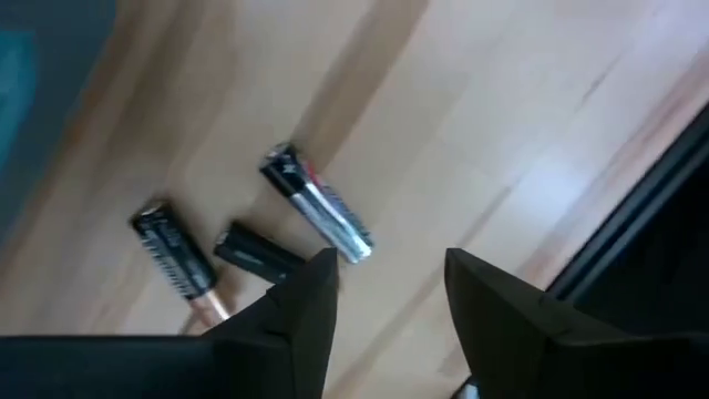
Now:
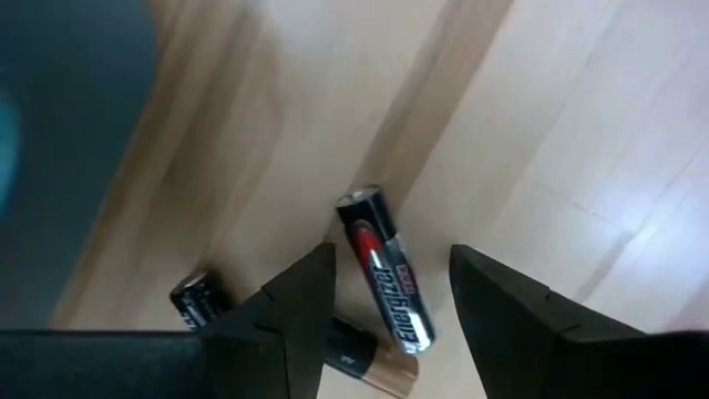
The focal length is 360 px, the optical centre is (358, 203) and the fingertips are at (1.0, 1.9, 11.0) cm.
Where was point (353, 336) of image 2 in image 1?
[294, 261]
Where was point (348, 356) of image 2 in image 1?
[286, 274]
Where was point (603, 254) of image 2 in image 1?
[485, 206]
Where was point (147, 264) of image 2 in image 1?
[105, 194]
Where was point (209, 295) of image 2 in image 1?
[167, 222]
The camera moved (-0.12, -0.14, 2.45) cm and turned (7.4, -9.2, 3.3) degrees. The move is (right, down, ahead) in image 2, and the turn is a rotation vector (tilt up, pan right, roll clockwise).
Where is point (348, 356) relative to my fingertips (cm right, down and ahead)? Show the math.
Same point in image 1: (286, 274)
Lens distortion: small
Without the rotation = (286, 274) rotated by (-7.4, 9.2, -3.3) degrees = (349, 325)
Disparity in y = 325 - 356 = -31 px
Pixels from centre = 325 - 203 = 122 px
Depth = (focal length * move down - pixels from centre * move ahead) / disparity = (360 * (-0.14) - 122 * 2.45) / (-31) = (-50.4 - 298.9) / (-31) = -349.3 / (-31) = 11.3 cm
Right of the camera = (x - centre x) * depth / focal length = (348 - 358) * 11.3 / 360 = -0.3 cm
Down from the camera = (y - centre y) * depth / focal length = (356 - 203) * 11.3 / 360 = 4.8 cm
Offset = (right, down, depth) - fingertips = (-0.3, 4.8, 11.3) - (1.0, 1.9, 11.0) = (-1.3, 2.9, 0.3) cm
Between the fingers? no
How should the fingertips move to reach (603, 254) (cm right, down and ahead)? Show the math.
Same point in image 1: (485, 206)
Lens distortion: small
Without the rotation = (485, 206) rotated by (-7.4, 9.2, -3.3) degrees = (557, 245)
Disparity in x = 557 - 603 = -46 px
Pixels from centre = 557 - 358 = 199 px
Depth = (focal length * move right - pixels from centre * move ahead) / disparity = (360 * (-0.12) - 199 * 2.45) / (-46) = (-43.2 - 487.55) / (-46) = -530.75 / (-46) = 11.5 cm
Right of the camera = (x - centre x) * depth / focal length = (603 - 358) * 11.5 / 360 = 7.8 cm
Down from the camera = (y - centre y) * depth / focal length = (254 - 203) * 11.5 / 360 = 1.6 cm
Offset = (right, down, depth) - fingertips = (7.8, 1.6, 11.5) - (1.0, 1.9, 11.0) = (6.8, -0.3, 0.5) cm
Between the fingers? no
